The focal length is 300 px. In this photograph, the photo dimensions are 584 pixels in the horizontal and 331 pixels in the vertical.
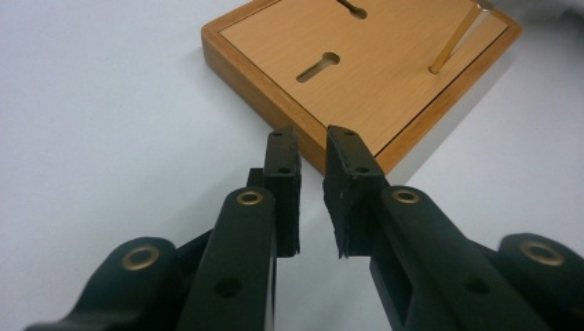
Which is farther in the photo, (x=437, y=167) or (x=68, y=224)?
(x=437, y=167)

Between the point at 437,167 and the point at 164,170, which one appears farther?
the point at 437,167

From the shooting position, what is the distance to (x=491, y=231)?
14.9 centimetres

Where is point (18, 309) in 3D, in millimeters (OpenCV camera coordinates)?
(-100, 53, 109)

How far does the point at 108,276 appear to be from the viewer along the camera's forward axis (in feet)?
0.180

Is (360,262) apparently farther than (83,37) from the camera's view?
No

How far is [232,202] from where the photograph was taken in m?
0.075

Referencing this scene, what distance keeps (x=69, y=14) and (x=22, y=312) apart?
0.168m

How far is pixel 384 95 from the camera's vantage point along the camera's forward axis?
0.156m

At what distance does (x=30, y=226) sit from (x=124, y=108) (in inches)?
2.66

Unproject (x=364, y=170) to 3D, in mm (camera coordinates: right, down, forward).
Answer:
(20, 1, 83)

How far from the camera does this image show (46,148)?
0.139 meters

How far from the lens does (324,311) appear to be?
0.402 feet

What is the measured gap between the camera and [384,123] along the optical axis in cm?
14.8

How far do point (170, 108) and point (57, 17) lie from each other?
0.324 ft

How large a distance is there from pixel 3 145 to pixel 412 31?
0.225m

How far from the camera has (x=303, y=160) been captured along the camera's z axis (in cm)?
15.3

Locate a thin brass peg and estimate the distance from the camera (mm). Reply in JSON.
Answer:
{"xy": [455, 37], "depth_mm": 153}
